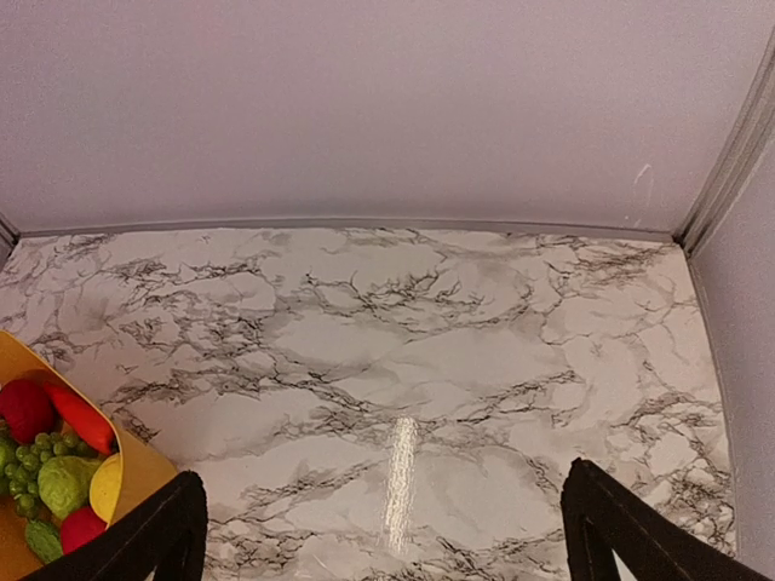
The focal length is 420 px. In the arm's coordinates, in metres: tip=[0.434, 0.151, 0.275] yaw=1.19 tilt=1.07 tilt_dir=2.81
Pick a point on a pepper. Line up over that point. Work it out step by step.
Pepper: at (74, 408)
Spot straight below the gripper: (414, 529)
Gap right in the image ≈ -0.359 m
Gap up in the image ≈ 0.091 m
Image right, in the arm's axes = (cos(yaw), sin(yaw)) = (cos(1.19), sin(1.19)) = (0.372, 0.928)
Image up, in the arm's axes = (-sin(yaw), cos(yaw)) = (-0.928, 0.372)
Move = gap right × image right + gap up × image up = -0.359 × (0.372, 0.928) + 0.091 × (-0.928, 0.372) = (-0.218, -0.299) m
Goal = tip + move = (0.434, 0.151) + (-0.218, -0.299) = (0.216, -0.148) m
Length of the move = √((-0.218)² + (-0.299)²) = 0.370 m
Lined up before the move (within 0.02 m)? 0.370 ≥ 0.02, so no
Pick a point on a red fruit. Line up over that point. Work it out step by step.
Red fruit: at (81, 527)
Spot straight below the gripper: (414, 529)
Gap right in the image ≈ -0.289 m
Gap up in the image ≈ -0.032 m
Image right, in the arm's axes = (cos(yaw), sin(yaw)) = (cos(1.19), sin(1.19)) = (0.372, 0.928)
Image up, in the arm's axes = (-sin(yaw), cos(yaw)) = (-0.928, 0.372)
Move = gap right × image right + gap up × image up = -0.289 × (0.372, 0.928) + (-0.032) × (-0.928, 0.372) = (-0.078, -0.280) m
Goal = tip + move = (0.434, 0.151) + (-0.078, -0.280) = (0.356, -0.129) m
Length of the move = √((-0.078)² + (-0.280)²) = 0.291 m
Lined up before the move (within 0.02 m)? 0.291 ≥ 0.02, so no
